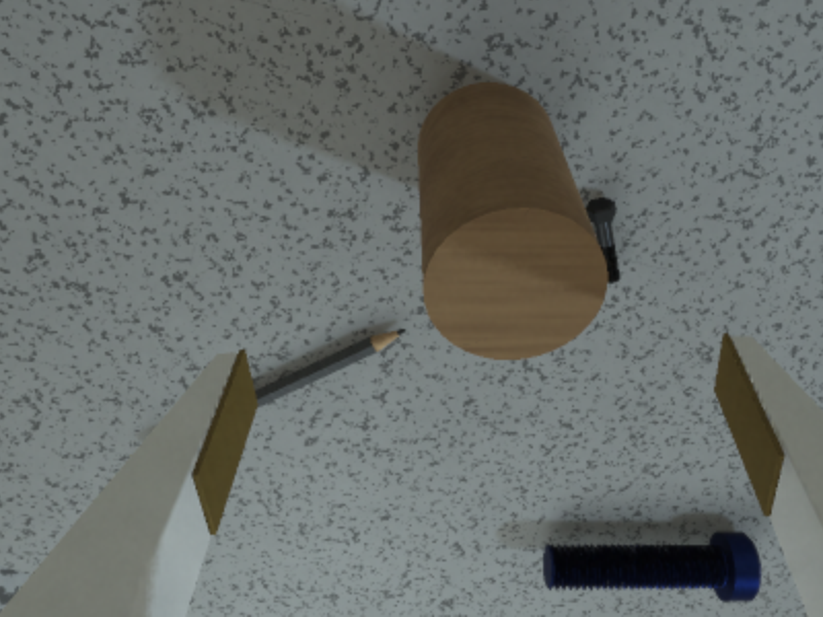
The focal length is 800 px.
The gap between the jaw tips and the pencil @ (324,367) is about 13.3 centimetres.
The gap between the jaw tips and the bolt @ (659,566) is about 23.0 centimetres.
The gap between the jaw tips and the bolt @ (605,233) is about 10.8 centimetres.
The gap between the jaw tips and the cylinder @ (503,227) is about 3.4 centimetres.
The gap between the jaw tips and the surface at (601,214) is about 10.4 centimetres.
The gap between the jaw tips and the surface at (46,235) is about 17.4 centimetres.
